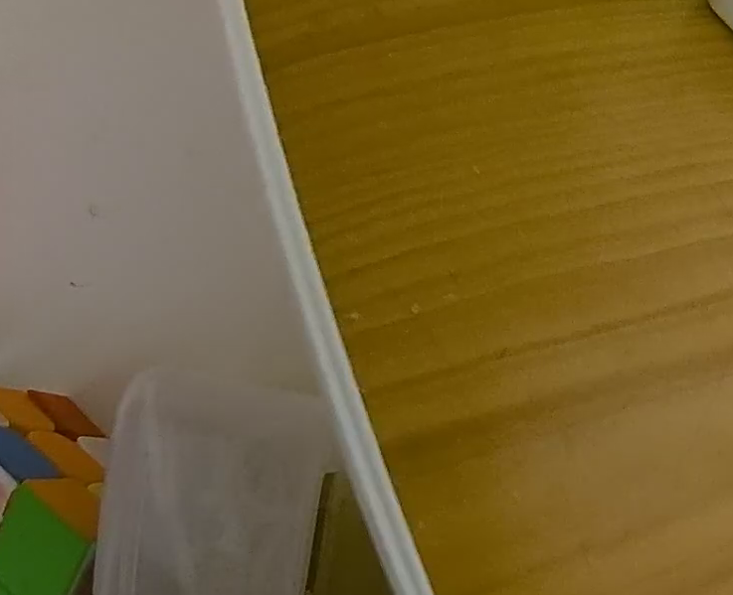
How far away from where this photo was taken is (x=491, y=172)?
19.1cm

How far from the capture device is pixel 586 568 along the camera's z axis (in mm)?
157

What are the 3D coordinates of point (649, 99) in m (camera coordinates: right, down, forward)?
(0.096, -0.078, 0.200)

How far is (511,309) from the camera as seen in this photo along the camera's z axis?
6.99 inches

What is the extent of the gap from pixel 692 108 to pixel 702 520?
14.8 cm

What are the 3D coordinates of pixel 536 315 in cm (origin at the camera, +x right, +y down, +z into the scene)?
(4.9, 0.4, 17.7)

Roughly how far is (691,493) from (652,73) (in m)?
0.153

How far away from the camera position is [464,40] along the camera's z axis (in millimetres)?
208

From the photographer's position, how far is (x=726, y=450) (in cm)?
16.3

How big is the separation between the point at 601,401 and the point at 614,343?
0.018 m

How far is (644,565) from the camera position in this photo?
0.156 meters

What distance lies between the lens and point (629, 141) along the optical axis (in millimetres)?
194

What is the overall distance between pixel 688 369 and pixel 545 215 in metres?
0.065

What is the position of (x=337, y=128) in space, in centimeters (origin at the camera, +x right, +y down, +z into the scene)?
(-1.1, -5.7, 20.0)

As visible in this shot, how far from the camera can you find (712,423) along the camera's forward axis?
16.5 centimetres

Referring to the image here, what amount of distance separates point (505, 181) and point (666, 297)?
0.202 ft

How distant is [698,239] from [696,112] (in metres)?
0.055

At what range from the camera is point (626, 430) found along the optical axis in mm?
166
